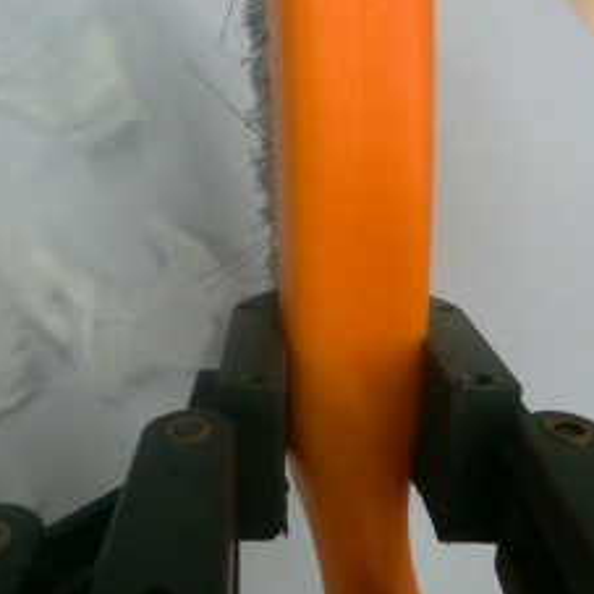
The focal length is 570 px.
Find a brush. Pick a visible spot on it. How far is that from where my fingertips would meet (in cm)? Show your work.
Where the fingertips would meet: pixel (337, 341), depth ≈ 11.2 cm
Brush: pixel (341, 45), depth ≈ 7.7 cm
Forward = object depth - fingertip depth = 7.7 - 11.2 = -3.5 cm
Right of the fingertips ≈ -0.2 cm
Down from the fingertips ≈ -4.2 cm
Straight-line distance = √(forward² + right² + down²) = √((-3.5)² + (-0.2)² + (-4.2)²) = 5.5 cm
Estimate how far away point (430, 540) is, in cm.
18.7
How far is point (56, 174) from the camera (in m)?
0.173
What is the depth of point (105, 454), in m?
0.163
